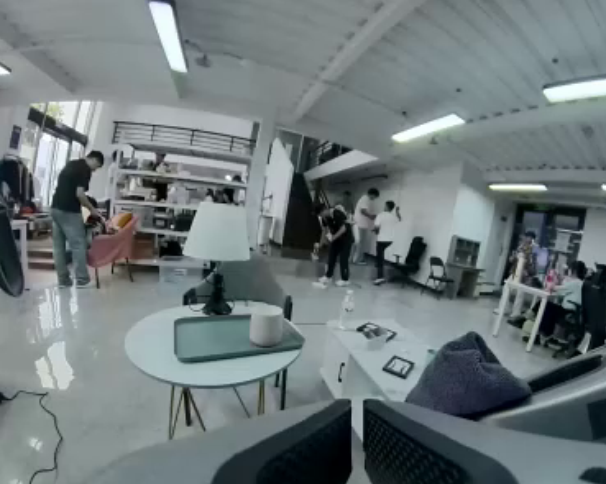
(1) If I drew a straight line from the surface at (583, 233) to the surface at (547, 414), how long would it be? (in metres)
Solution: I'd say 6.561 metres.
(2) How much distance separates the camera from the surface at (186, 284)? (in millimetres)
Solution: Roughly 3150 millimetres.
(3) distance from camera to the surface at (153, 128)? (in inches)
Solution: About 155.9 inches.
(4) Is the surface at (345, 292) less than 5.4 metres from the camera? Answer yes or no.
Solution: yes
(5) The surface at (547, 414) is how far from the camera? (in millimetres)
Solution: 59 millimetres.
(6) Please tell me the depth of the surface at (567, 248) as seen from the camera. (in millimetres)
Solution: 3562 millimetres from the camera.
